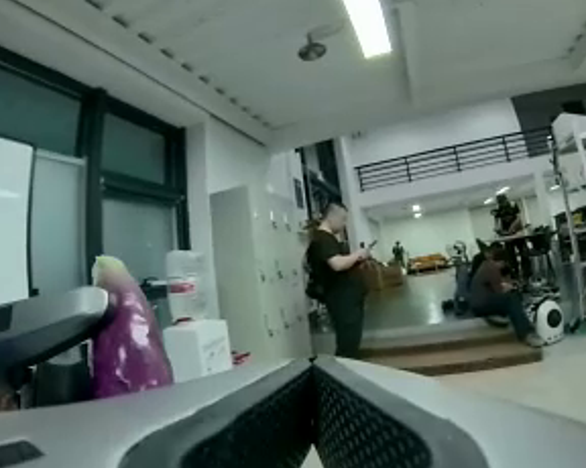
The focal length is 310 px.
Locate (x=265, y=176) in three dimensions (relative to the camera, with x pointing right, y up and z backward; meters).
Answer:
(-0.353, 0.733, -3.860)

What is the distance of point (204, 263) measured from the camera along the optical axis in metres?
2.002

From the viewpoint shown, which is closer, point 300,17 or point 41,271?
point 41,271

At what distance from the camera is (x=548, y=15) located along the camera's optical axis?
180.9 centimetres

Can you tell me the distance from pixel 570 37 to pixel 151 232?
14.718ft

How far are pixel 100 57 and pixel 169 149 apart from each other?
1.177 metres

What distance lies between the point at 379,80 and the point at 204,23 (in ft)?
6.117

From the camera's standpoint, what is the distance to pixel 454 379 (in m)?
2.304

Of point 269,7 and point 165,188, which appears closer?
point 269,7

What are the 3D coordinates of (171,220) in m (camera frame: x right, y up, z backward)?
(-1.127, 0.113, -2.789)

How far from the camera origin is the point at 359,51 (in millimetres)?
2432

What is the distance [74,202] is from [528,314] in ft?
12.927

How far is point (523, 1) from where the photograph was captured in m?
1.695

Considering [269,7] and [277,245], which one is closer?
[269,7]

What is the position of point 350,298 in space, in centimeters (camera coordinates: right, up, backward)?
(44.3, -49.9, -234.1)

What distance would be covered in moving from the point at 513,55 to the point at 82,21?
12.653 feet

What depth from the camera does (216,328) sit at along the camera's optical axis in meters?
1.954

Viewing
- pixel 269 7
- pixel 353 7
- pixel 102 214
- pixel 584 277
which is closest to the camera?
pixel 353 7

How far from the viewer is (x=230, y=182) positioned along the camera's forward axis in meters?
3.109

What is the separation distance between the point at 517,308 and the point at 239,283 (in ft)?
8.333

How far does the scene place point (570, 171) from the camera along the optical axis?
7.776ft

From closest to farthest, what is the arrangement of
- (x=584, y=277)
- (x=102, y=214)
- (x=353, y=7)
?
(x=353, y=7) → (x=102, y=214) → (x=584, y=277)

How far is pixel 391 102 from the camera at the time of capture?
3.267 m
